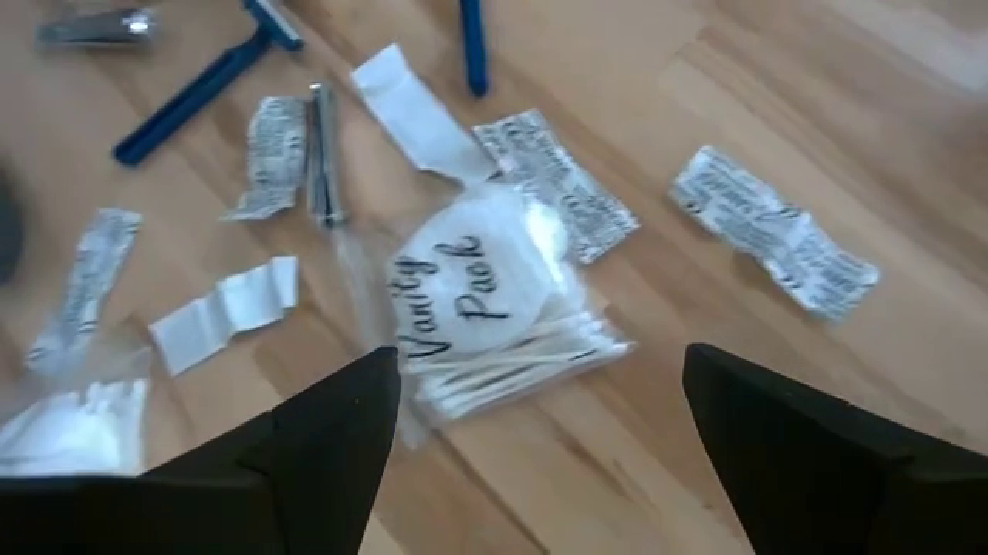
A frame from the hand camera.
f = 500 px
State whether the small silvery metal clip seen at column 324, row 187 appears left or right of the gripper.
Left.

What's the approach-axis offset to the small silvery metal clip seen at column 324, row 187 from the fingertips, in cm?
Approximately 14.2 cm.

